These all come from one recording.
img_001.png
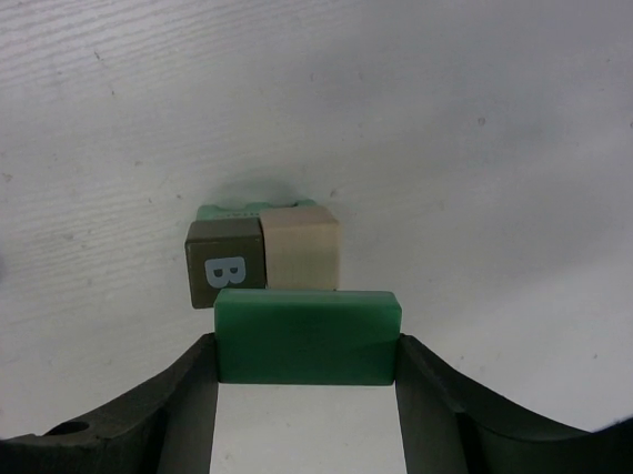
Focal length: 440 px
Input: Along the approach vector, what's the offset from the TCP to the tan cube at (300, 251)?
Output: Approximately 1.4 in.
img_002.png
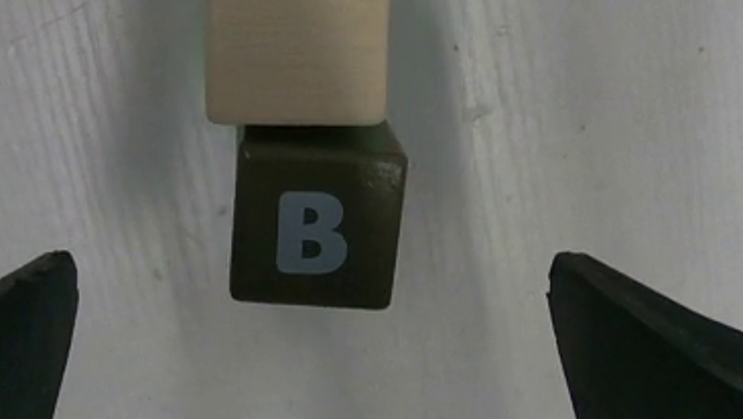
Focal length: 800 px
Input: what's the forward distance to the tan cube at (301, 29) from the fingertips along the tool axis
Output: Approximately 0.6 in.
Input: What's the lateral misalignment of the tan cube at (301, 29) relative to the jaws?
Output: 0.1 in left.
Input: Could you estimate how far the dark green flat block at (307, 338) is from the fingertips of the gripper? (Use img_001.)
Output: Approximately 0.5 in.
